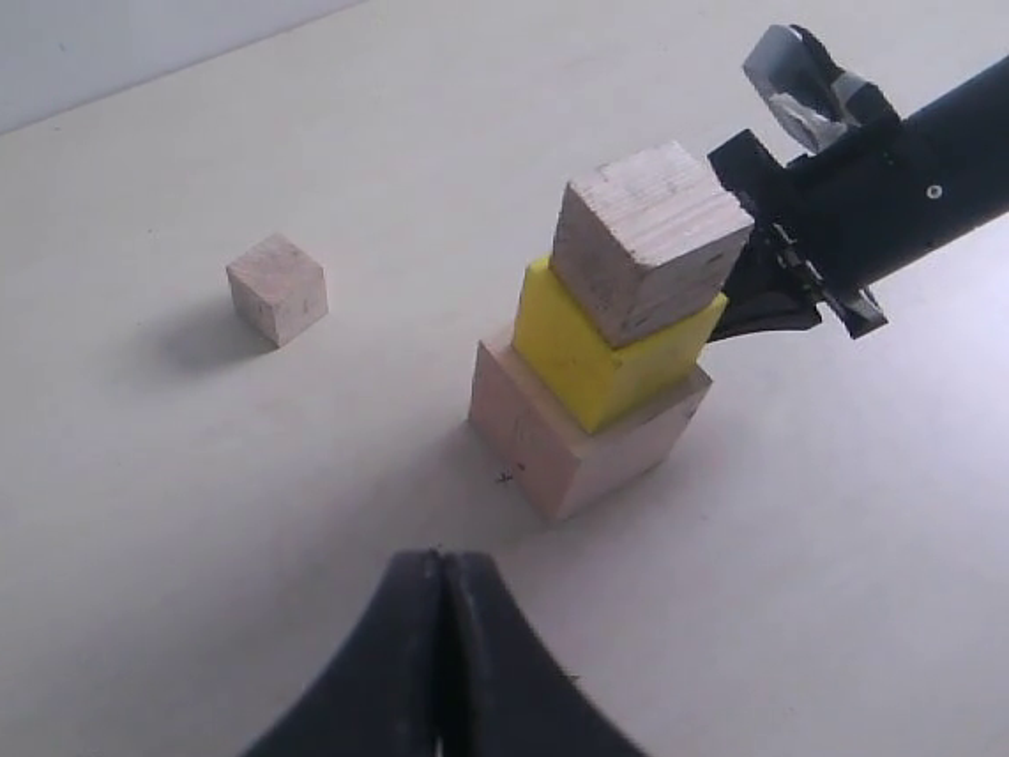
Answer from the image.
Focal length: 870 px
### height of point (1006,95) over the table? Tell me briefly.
Measured up from the table, point (1006,95) is at 8.3 in.

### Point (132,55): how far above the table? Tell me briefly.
Relative to the table, the height of point (132,55) is 0.9 in.

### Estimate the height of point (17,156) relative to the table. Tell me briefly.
Point (17,156) is 0.0 in above the table.

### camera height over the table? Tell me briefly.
The camera is 16.6 in above the table.

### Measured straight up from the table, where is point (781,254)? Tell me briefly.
Measured up from the table, point (781,254) is at 5.4 in.

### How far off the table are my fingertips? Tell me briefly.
The tool tip's height over the table is 11.9 in.

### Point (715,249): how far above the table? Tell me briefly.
Measured up from the table, point (715,249) is at 7.2 in.

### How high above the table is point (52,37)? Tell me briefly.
Point (52,37) is 2.1 in above the table.

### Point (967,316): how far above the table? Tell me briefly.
Relative to the table, the height of point (967,316) is 0.0 in.

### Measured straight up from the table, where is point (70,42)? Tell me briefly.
Point (70,42) is 1.8 in above the table.

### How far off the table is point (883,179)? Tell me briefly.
Point (883,179) is 6.9 in above the table.

